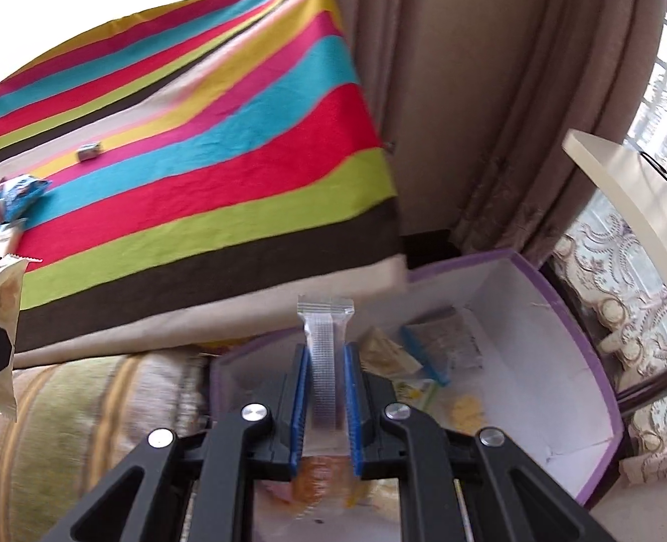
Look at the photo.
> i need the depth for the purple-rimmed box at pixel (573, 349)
Maybe 23.5 cm.
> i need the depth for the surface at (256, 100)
Maybe 28.6 cm.
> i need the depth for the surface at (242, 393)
Maybe 22.1 cm.
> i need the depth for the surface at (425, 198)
Maybe 84.4 cm.
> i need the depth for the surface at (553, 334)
Maybe 25.8 cm.
